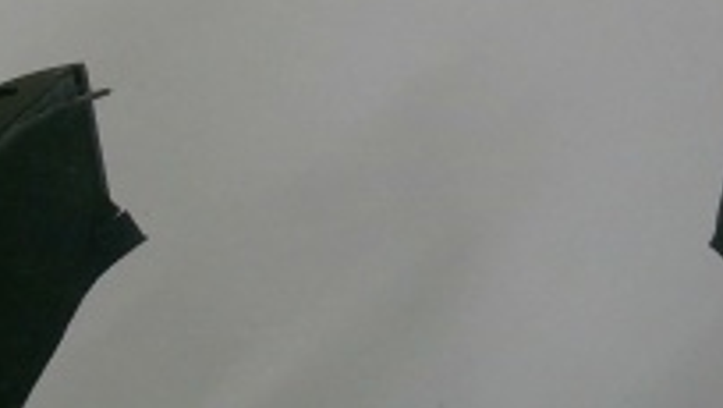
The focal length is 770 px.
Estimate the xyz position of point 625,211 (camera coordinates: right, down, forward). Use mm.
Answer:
(69, 2, 201)

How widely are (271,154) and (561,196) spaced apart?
7.7cm

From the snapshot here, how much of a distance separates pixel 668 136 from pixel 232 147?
118mm

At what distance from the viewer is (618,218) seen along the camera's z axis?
0.656ft

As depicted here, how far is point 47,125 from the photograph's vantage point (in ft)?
0.290

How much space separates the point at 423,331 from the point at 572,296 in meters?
0.039

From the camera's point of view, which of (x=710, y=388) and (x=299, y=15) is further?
(x=299, y=15)

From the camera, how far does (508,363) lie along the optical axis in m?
0.184

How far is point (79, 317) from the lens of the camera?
0.180 metres

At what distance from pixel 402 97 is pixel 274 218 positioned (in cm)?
4.9

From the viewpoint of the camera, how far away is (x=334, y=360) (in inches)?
7.12

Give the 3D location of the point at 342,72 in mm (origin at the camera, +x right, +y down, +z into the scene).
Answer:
(-5, -36, 210)

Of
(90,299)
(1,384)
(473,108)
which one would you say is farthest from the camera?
(473,108)

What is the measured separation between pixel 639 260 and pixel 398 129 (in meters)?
0.071

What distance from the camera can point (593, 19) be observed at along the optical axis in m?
0.223

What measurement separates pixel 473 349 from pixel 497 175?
47 mm

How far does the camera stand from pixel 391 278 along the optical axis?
0.621ft

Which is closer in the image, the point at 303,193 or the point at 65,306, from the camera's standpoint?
the point at 65,306

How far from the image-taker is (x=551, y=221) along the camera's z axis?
19.8 centimetres

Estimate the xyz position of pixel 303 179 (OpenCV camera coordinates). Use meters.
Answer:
(-0.015, -0.006, 0.197)

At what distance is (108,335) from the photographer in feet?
0.587

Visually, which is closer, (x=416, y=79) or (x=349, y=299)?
(x=349, y=299)

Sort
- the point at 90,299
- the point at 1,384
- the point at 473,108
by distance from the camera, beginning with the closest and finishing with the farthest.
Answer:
the point at 1,384 < the point at 90,299 < the point at 473,108
